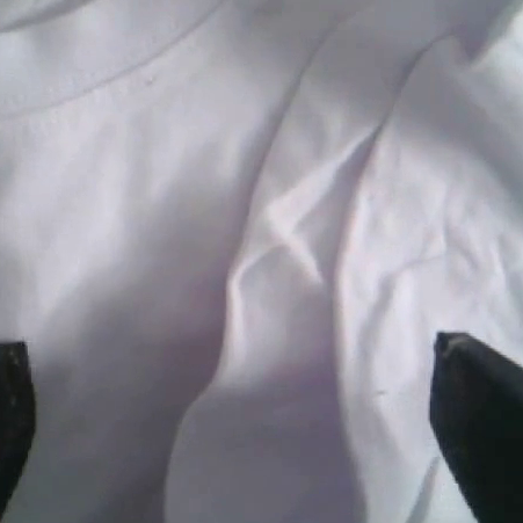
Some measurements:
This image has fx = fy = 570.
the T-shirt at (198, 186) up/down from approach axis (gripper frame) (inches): 1.3 up
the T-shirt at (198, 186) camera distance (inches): 5.4
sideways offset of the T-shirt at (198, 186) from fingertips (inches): 0.3 left
